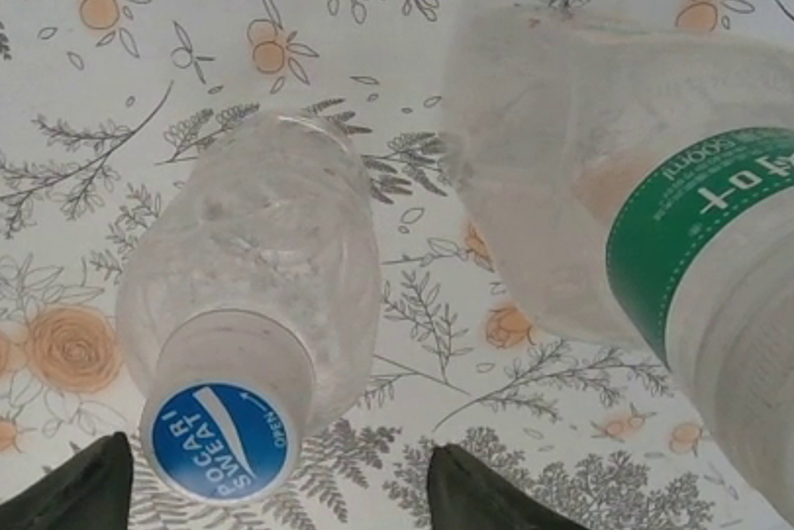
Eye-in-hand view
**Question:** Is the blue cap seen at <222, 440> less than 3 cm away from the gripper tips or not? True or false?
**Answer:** True.

